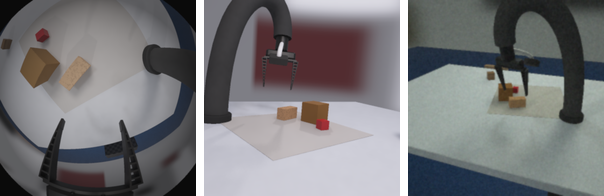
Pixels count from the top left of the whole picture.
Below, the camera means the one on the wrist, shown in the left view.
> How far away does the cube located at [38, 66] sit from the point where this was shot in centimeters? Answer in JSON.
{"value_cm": 9.3}
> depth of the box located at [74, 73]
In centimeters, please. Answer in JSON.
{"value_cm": 13.0}
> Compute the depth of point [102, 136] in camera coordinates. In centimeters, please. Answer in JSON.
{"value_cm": 28.5}
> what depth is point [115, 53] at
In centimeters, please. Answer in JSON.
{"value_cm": 14.7}
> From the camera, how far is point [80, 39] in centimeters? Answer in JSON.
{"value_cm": 12.8}
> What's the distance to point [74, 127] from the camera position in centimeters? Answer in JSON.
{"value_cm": 25.3}
